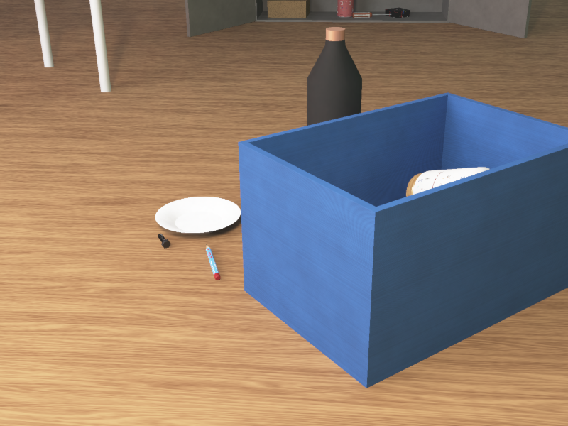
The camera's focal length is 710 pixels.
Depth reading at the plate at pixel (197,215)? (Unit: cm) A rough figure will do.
121 cm

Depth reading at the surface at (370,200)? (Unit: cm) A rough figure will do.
107 cm

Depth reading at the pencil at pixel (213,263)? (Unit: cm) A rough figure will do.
105 cm

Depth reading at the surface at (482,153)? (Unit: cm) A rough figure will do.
106 cm

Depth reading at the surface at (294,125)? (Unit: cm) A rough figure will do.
166 cm

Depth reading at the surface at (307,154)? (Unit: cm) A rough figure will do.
96 cm

